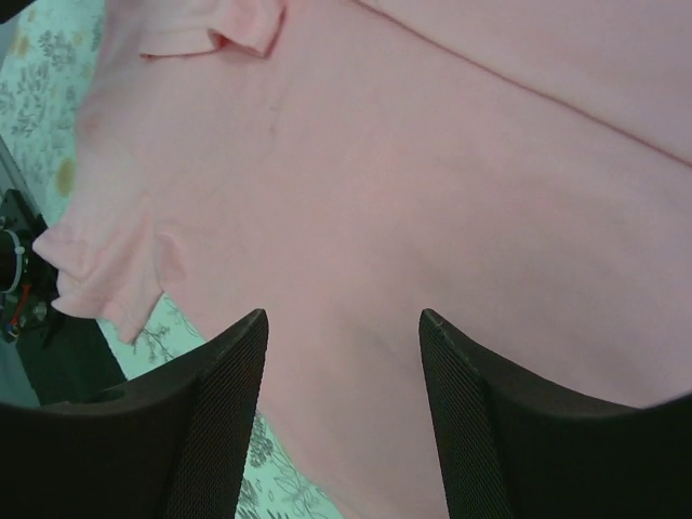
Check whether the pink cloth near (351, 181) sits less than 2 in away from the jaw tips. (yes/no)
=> no
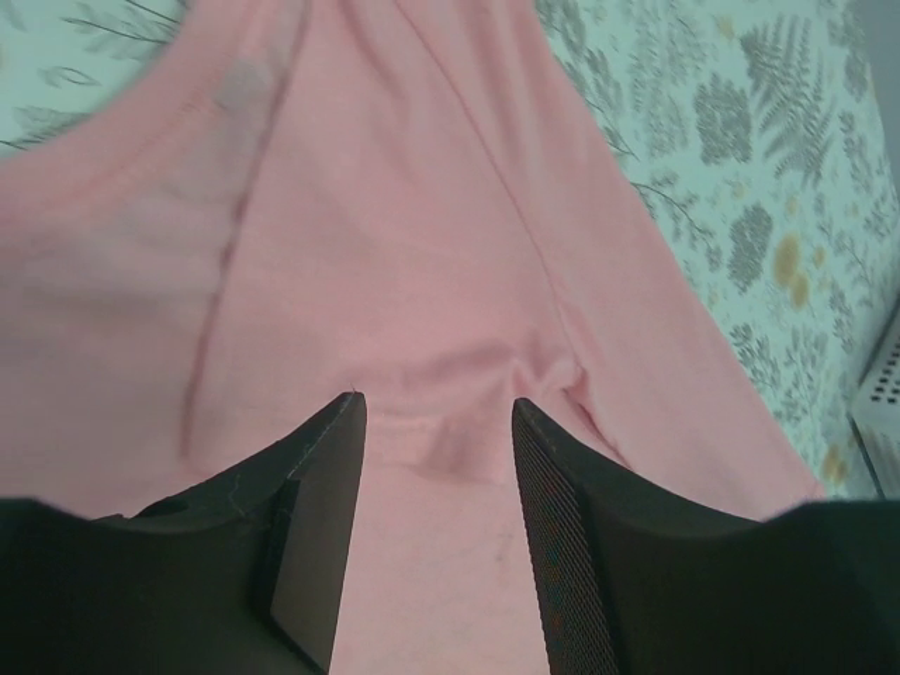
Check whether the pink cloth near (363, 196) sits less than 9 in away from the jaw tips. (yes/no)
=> yes
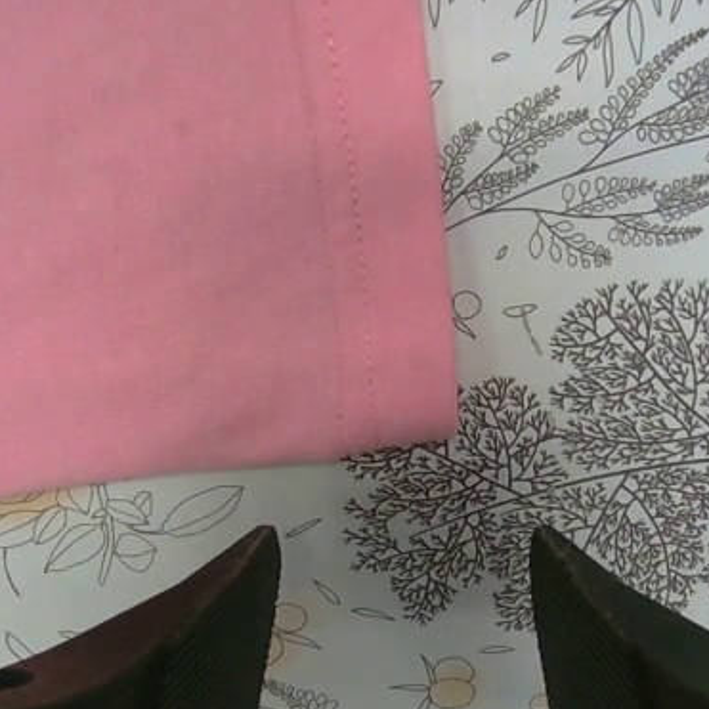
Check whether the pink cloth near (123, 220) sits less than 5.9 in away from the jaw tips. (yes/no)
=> yes
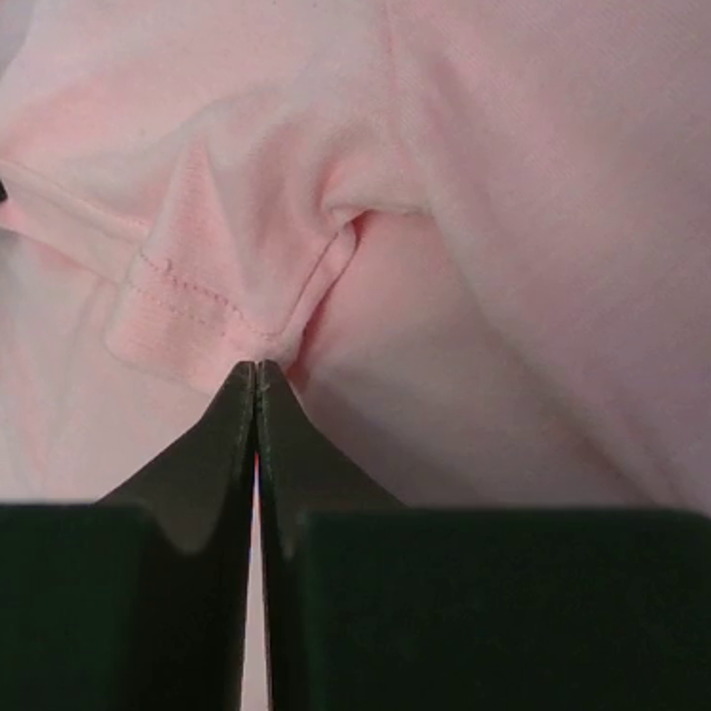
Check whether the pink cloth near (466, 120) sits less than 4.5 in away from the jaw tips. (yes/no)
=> yes
